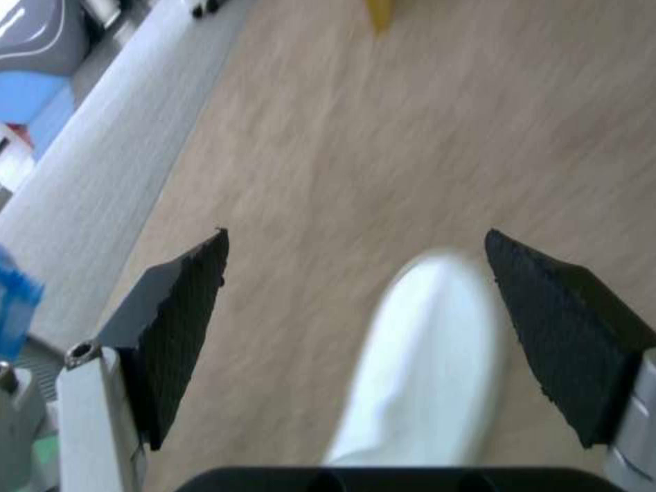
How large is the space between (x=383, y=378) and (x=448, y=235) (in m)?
0.14

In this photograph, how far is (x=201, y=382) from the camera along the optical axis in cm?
41.5

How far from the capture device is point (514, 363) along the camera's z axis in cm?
24.8

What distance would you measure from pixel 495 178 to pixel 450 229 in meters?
0.06

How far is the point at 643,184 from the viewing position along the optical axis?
0.833ft

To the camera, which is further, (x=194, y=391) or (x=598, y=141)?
(x=194, y=391)

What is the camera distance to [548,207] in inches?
11.24

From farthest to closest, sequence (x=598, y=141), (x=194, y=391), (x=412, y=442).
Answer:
(x=194, y=391), (x=598, y=141), (x=412, y=442)

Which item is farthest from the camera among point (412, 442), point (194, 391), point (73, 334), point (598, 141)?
point (73, 334)

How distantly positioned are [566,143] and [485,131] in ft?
0.26

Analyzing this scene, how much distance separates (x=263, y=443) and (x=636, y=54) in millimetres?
442

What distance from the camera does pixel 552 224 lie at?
0.908 feet

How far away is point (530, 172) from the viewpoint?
1.016ft

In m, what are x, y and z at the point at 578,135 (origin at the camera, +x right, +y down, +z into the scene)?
(0.225, -0.075, 0.300)

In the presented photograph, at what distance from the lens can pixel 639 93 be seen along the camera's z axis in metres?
0.29

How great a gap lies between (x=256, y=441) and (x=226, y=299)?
0.605 feet

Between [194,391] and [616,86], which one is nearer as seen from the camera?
[616,86]

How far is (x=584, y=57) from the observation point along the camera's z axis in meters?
0.34

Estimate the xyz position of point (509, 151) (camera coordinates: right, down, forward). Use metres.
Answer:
(0.180, -0.071, 0.333)

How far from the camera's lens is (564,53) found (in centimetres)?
35.3

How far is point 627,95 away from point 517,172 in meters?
0.10

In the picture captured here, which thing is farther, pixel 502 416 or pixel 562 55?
pixel 562 55

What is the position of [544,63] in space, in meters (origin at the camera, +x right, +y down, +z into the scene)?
(0.233, -0.148, 0.361)
